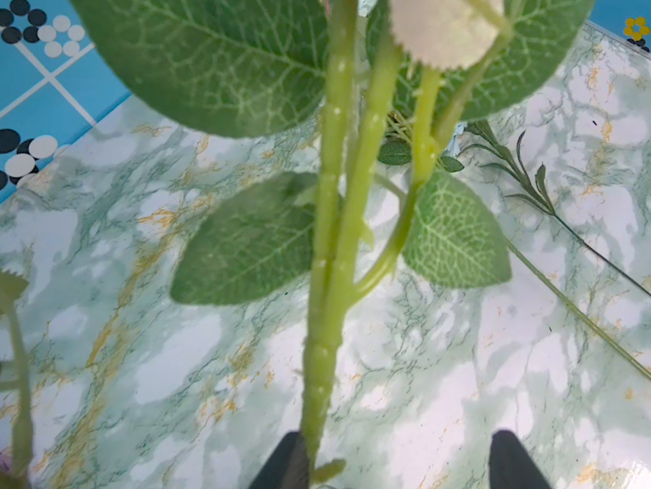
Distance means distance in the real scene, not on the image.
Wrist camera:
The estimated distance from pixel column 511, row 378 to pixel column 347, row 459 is 15.1 cm.
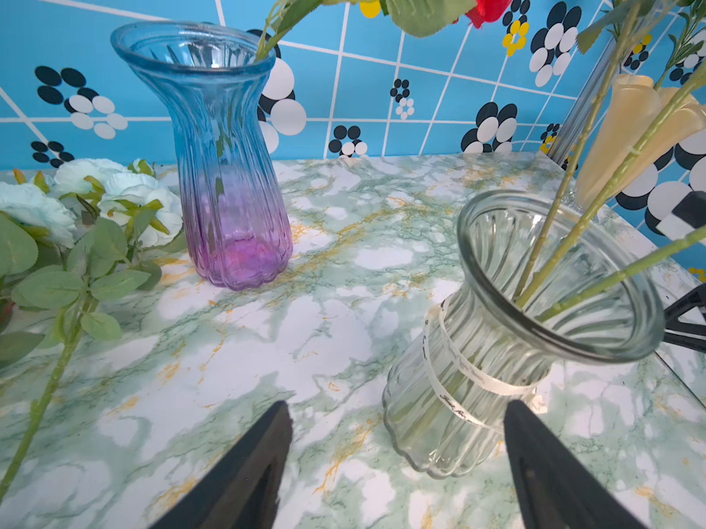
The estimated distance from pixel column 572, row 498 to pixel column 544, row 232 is 13.4 cm.
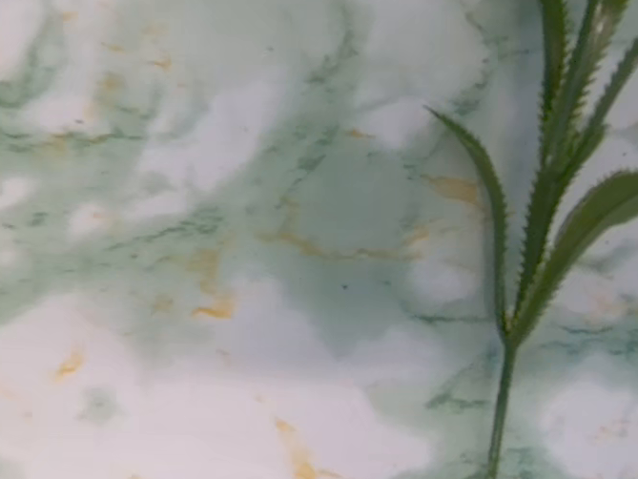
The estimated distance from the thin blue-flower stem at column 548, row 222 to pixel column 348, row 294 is 4.8 cm.
